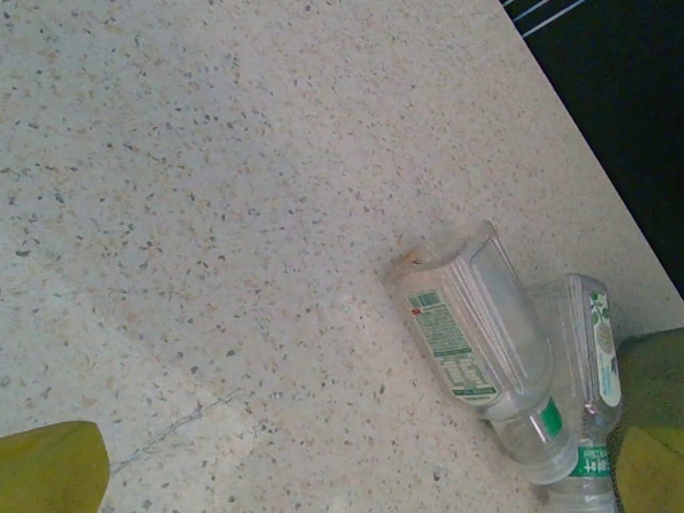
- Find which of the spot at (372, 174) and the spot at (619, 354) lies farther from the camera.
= spot at (619, 354)
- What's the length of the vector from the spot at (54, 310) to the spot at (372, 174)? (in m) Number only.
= 0.195
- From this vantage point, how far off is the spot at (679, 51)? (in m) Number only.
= 0.474
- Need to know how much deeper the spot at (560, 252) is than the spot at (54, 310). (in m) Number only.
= 0.272
